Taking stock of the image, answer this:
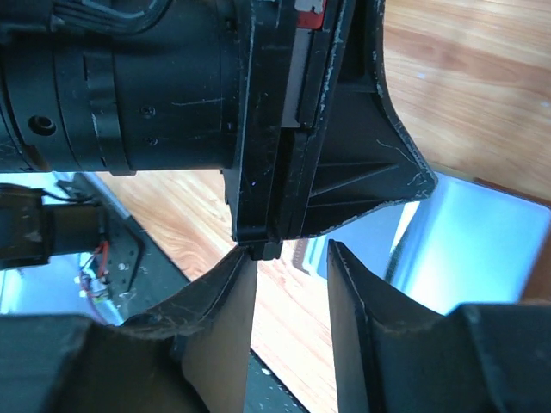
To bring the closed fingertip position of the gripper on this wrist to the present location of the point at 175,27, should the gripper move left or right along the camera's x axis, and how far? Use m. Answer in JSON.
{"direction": "left", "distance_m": 0.027}

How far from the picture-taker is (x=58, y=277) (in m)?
0.597

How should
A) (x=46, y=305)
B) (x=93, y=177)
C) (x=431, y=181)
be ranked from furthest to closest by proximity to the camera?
1. (x=46, y=305)
2. (x=93, y=177)
3. (x=431, y=181)

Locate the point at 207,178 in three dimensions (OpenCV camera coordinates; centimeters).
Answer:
(-6.4, -2.7, 35.5)

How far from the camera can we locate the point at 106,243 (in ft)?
1.532

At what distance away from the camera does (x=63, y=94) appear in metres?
0.092

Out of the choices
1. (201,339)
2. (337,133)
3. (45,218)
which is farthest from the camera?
(45,218)

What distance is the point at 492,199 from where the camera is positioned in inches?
7.26

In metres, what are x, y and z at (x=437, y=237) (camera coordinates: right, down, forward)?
(0.090, 0.017, 0.201)

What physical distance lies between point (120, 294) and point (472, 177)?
41.4 cm

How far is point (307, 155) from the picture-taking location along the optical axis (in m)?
0.116

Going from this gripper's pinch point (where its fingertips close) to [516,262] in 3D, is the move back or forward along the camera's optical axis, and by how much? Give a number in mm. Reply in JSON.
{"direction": "forward", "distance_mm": 26}

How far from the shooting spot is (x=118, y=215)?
0.463 m

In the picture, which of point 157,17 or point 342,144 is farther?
point 342,144

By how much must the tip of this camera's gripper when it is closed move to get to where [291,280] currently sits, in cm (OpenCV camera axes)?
(1.2, 4.1, 14.1)

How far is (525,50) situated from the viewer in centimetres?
18.2

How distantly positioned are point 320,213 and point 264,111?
67 millimetres

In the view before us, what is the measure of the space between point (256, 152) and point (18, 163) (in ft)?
0.213

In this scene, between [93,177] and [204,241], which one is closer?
[204,241]

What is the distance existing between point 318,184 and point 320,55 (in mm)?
54

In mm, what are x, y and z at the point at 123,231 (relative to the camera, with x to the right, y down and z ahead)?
(-179, 30, 444)

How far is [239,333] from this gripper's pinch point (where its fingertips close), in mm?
51

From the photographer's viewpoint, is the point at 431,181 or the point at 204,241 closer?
the point at 431,181

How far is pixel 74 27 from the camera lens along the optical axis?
9.1cm

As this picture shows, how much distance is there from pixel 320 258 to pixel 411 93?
0.405 feet

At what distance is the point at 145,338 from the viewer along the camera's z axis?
44mm

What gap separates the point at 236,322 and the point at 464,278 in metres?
0.145
